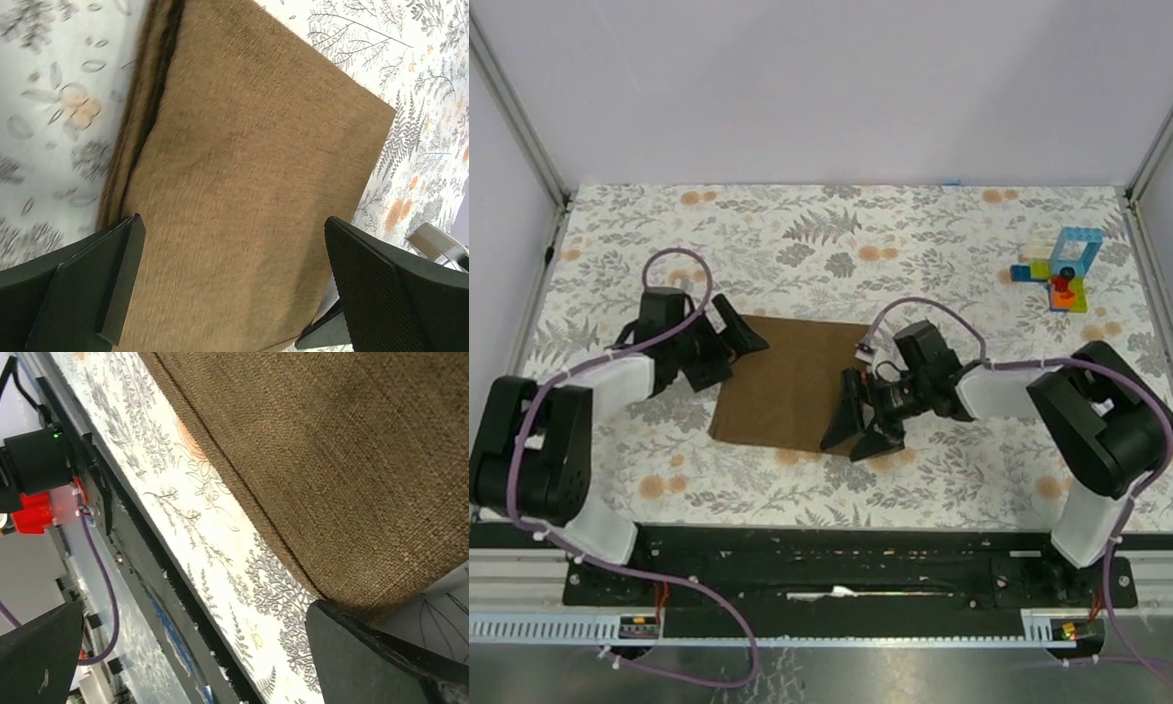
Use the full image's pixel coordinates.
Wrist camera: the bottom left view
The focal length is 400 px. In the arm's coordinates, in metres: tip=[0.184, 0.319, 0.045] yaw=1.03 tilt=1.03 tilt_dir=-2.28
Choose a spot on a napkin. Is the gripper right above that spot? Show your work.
Napkin: pixel (400, 454)
Going straight down, the gripper lands at: (283, 567)
Error right in the image ≈ 0.037 m
Error up in the image ≈ 0.069 m
Image right, in the arm's axes = (cos(yaw), sin(yaw)) = (cos(1.03), sin(1.03)) = (0.515, 0.857)
Image up, in the arm's axes = (-sin(yaw), cos(yaw)) = (-0.857, 0.515)
Move = error right · image right + error up · image up = 0.037 · (0.515, 0.857) + 0.069 · (-0.857, 0.515) = (-0.040, 0.067) m
New position = tip + move = (0.184, 0.319) + (-0.040, 0.067) = (0.144, 0.386) m
Length of the move = √((-0.040)² + 0.067²) = 0.078 m
Lined up (within 0.02 m)? 0.078 ≥ 0.02, so no
